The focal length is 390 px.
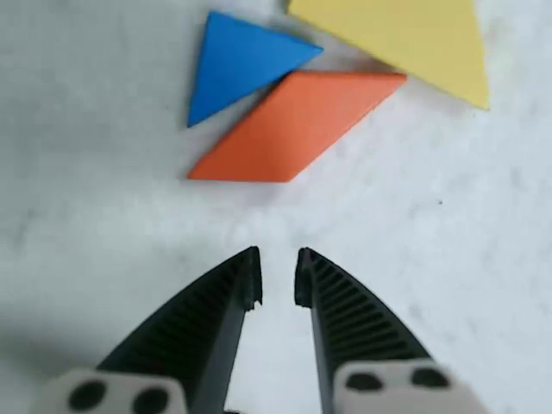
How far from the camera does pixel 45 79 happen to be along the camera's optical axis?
0.13 metres

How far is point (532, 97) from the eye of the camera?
12.7cm

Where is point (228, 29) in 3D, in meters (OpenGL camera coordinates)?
(-0.016, 0.051, -0.113)

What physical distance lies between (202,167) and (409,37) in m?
0.07

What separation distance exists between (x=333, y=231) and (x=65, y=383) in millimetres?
99

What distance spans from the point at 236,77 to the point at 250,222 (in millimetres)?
54

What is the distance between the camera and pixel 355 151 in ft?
0.44

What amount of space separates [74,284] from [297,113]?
115mm

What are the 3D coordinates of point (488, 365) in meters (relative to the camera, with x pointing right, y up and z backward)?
(0.092, -0.071, -0.175)

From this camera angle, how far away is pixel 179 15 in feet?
0.39

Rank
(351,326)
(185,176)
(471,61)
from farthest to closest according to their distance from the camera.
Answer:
(185,176), (471,61), (351,326)

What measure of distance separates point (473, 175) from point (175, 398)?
0.12 metres

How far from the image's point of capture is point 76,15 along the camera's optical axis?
0.390 ft

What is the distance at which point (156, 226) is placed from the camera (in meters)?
0.15

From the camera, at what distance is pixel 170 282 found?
0.521ft

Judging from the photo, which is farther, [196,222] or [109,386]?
[196,222]

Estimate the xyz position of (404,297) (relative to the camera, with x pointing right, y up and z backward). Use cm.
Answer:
(4.9, -3.7, -16.0)

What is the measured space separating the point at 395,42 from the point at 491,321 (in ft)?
0.40

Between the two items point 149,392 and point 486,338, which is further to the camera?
point 486,338

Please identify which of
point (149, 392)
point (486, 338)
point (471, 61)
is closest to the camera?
point (149, 392)

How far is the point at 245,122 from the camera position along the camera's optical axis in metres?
0.12

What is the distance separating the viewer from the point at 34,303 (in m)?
0.17
